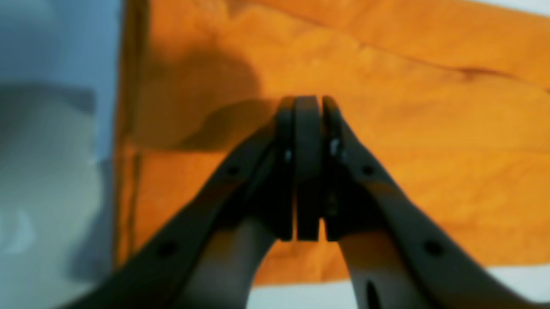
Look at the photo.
The surface at (205, 15) lies at roughly 133 millimetres from the camera.
The surface at (99, 148) lies at roughly 143 millimetres from the camera.
The surface at (8, 64) lies at roughly 127 millimetres from the camera.
The surface at (407, 30) lies at roughly 150 millimetres from the camera.
The surface at (86, 107) lies at roughly 136 millimetres from the camera.
The surface at (53, 123) lies at roughly 137 millimetres from the camera.
The estimated depth of the surface at (183, 228) from the camera is 71 millimetres.
